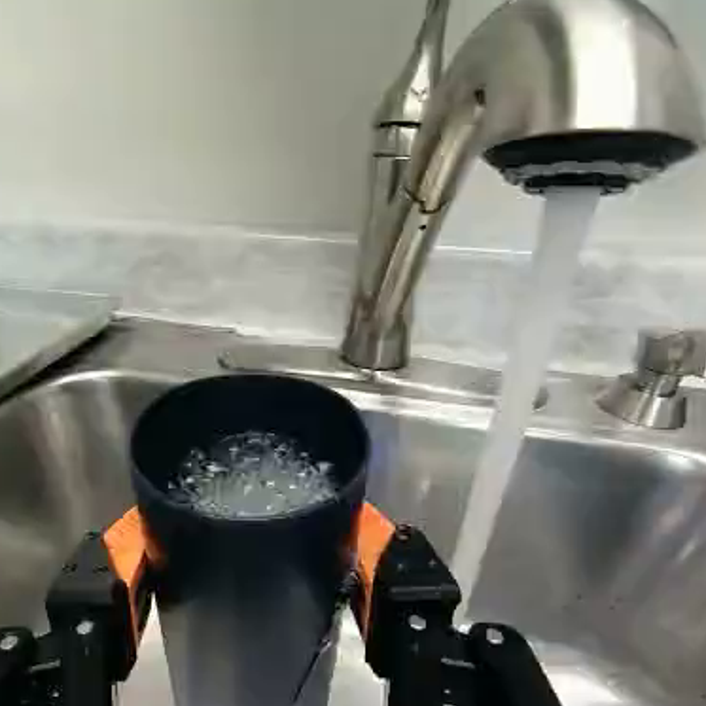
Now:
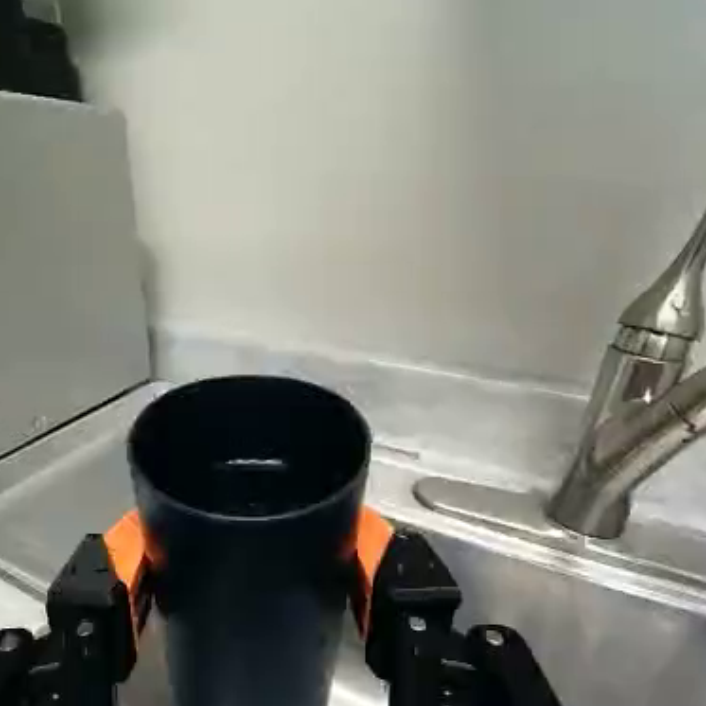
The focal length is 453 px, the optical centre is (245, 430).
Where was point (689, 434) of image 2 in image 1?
[425, 217]
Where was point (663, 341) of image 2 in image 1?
[412, 133]
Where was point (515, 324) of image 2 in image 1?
[307, 171]
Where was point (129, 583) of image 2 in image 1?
on the gripper
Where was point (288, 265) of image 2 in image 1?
[67, 125]
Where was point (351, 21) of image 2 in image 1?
out of view
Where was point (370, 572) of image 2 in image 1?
on the gripper
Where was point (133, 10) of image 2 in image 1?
out of view
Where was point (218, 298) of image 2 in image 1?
[0, 176]
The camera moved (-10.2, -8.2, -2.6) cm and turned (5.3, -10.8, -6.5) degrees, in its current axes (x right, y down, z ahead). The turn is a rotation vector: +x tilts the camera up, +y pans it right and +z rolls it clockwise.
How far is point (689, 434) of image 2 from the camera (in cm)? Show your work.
Same point in image 1: (425, 217)
Lens distortion: too large to triangulate
Depth: about 25.8 cm
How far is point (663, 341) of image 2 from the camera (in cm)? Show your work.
Same point in image 1: (412, 133)
Lens distortion: too large to triangulate
Depth: about 28.9 cm
